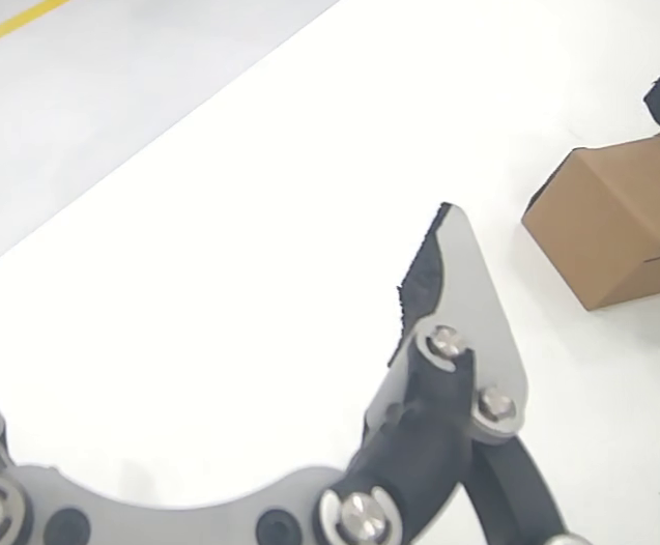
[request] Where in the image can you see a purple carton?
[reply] I can't tell, because I don't see any purple carton.
[request] Given the carton and pixel (555, 5), return the one farther from the camera.
[reply] Pixel (555, 5) is deeper.
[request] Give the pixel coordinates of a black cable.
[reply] I can't find the black cable in this picture.
[request] how far pixel (574, 309) from pixel (251, 145)
[reply] They're about 27.2 cm apart.
